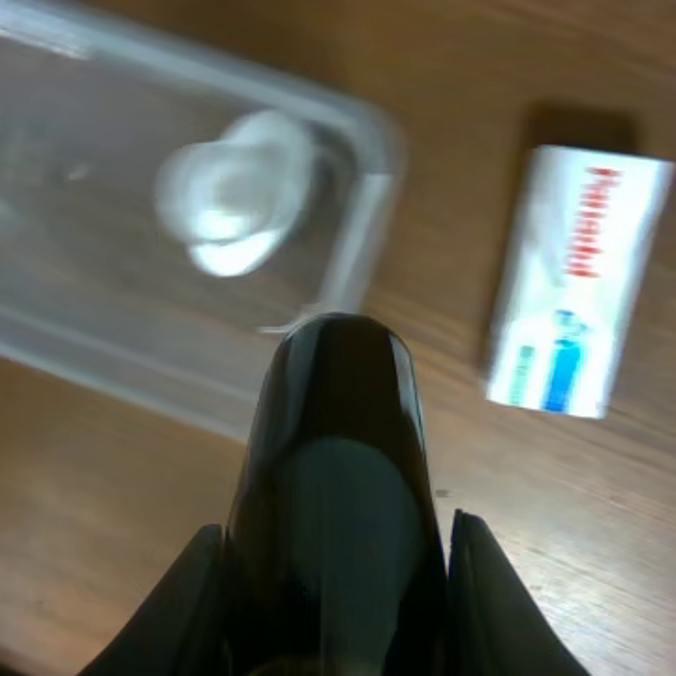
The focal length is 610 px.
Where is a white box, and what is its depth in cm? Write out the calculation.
Pixel: (592, 205)
Opposite edges: (534, 408), (606, 152)
Apparent size = √((606 - 534)² + (408 - 152)²) = 266 px
Actual size ≈ 12.0 cm
Depth = focal length × actual size / apparent size = 610 × 12.0 / 266 = 27.5 cm
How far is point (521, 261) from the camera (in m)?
0.28
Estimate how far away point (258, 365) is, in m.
0.34
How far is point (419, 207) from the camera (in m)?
0.30
